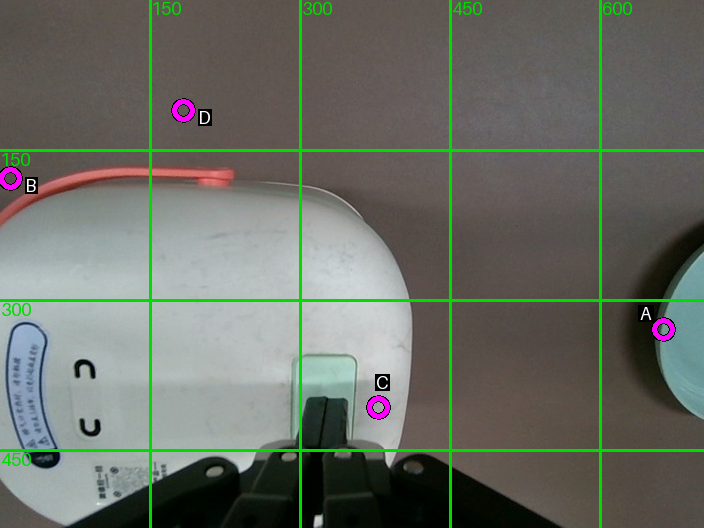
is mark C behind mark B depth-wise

No

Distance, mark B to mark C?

33.0 cm

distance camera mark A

34.8 cm

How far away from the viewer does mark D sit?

31.2 cm

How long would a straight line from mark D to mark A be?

42.0 cm

